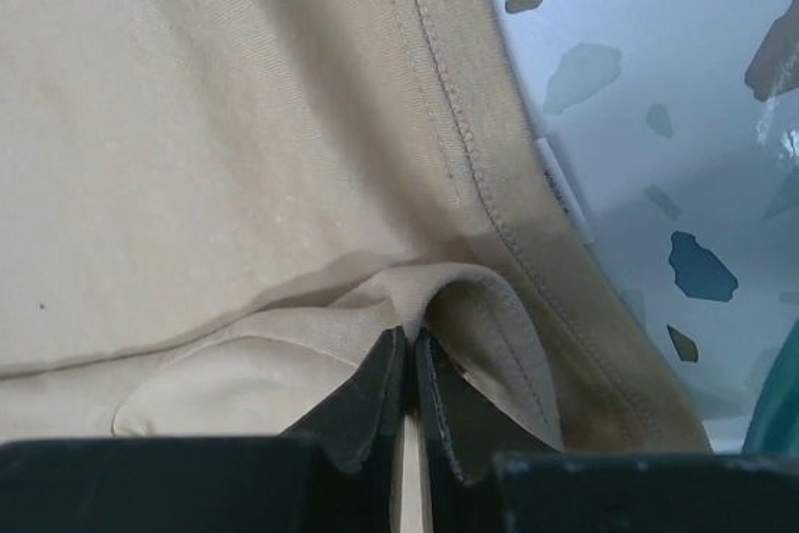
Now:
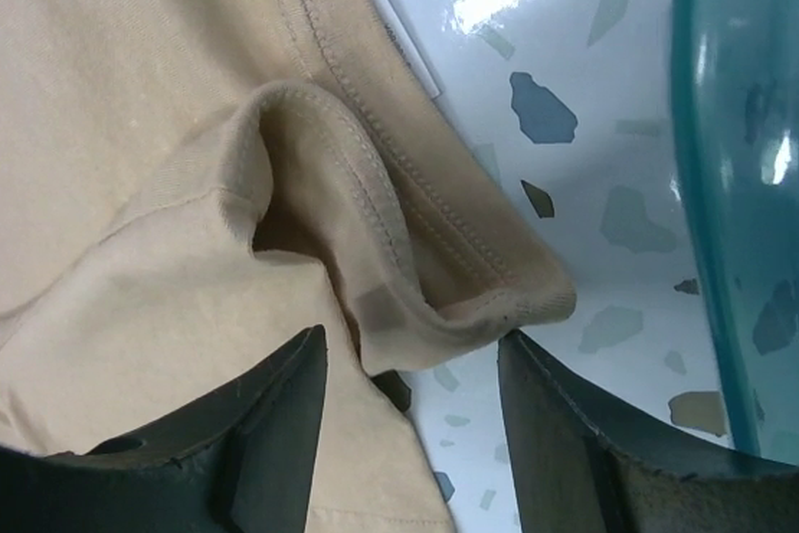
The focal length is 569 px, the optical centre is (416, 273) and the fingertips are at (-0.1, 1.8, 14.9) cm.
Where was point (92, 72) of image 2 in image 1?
[244, 173]
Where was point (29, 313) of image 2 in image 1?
[169, 363]
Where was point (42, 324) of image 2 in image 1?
[184, 381]
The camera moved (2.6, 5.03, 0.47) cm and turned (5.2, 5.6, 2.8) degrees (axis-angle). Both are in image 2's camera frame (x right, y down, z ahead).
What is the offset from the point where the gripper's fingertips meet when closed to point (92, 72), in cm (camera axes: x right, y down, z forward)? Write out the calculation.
Match in image 1: (244, 173)
Lens distortion: small
Corrected for the turn = (244, 173) rotated by (-5.2, -5.6, -2.8) degrees = (180, 233)
Disparity in y = 233 − 72 = 161 px
Pixels from centre = 233 − 273 = -40 px
Depth = (focal length × move down − pixels from centre × move ahead) / disparity = (569 × 5.03 − (-40) × 0.47) / 161 = (2862.07 − (-18.8)) / 161 = 2880.87 / 161 = 17.9 cm
Right of the camera = (x − centre x) × depth / focal length = (92 − 416) × 17.9 / 569 = -10.2 cm
Down from the camera = (y − centre y) × depth / focal length = (72 − 273) × 17.9 / 569 = -6.3 cm
Offset = (right, down, depth) − fingertips = (-10.2, -6.3, 17.9) − (-0.1, 1.8, 14.9) = (-10.1, -8.1, 3.0) cm
Would closing now pinch that exact spot? no
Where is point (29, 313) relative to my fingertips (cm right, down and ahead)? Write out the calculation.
Match in image 1: (169, 363)
Lens distortion: small
Corrected for the turn = (169, 363) rotated by (-5.2, -5.6, -2.8) degrees = (100, 437)
Disparity in y = 437 − 313 = 124 px
Pixels from centre = 437 − 273 = 164 px
Depth = (focal length × move down − pixels from centre × move ahead) / disparity = (569 × 5.03 − 164 × 0.47) / 124 = (2862.07 − 77.08) / 124 = 2784.99 / 124 = 22.5 cm
Right of the camera ≈ -15.6 cm
Down from the camera ≈ 1.6 cm
Offset = (right, down, depth) − fingertips = (-15.6, 1.6, 22.5) − (-0.1, 1.8, 14.9) = (-15.5, -0.2, 7.6) cm
Would closing now pinch that exact spot? no
